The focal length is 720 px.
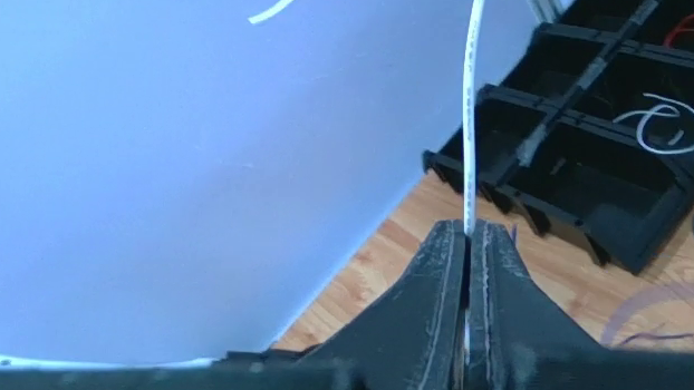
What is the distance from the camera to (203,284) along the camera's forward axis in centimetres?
90.5

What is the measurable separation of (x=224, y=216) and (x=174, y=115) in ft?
0.462

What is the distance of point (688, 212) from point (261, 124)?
0.494 meters

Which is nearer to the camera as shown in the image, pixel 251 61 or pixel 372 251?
pixel 251 61

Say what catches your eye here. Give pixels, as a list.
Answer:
- white cable (479, 6)

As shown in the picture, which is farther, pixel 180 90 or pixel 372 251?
pixel 372 251

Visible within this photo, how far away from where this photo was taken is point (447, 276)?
10.8cm

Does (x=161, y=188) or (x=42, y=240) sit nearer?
(x=42, y=240)

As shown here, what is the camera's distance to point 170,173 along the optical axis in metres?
0.835

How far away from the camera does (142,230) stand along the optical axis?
839 mm

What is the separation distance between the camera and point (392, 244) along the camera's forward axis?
2.998ft

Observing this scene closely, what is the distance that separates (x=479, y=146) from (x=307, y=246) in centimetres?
26.1

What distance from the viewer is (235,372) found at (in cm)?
3.6

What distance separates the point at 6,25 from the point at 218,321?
41.5 centimetres

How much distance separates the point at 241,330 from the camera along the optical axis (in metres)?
0.953

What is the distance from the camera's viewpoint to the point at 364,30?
3.000 feet

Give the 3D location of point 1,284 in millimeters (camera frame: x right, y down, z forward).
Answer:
(-334, 87, 777)

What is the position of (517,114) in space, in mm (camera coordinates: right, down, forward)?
(214, -101, 879)
